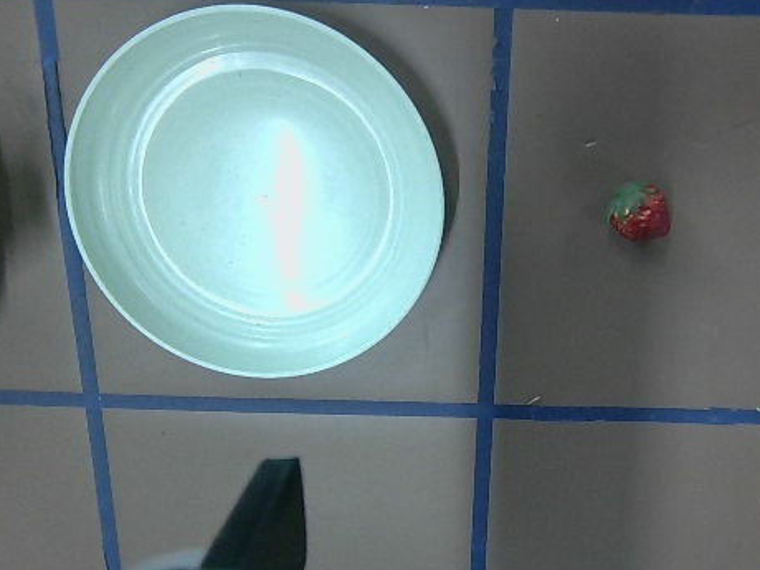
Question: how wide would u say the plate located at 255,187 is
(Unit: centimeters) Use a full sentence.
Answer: Measured across, the plate located at 255,187 comes to 20 centimeters.

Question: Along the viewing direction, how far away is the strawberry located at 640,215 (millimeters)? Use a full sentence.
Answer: The camera sees the strawberry located at 640,215 at a depth of 409 millimeters.

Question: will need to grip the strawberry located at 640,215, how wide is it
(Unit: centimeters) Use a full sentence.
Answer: Width-wise, the strawberry located at 640,215 comes in at 3 centimeters.

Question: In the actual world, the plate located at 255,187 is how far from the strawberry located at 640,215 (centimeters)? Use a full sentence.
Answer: Going straight from the plate located at 255,187 to the strawberry located at 640,215 covers 21 centimeters.

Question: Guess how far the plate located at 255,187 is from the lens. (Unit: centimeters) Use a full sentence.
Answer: The distance from the camera to the plate located at 255,187 is 42 centimeters.

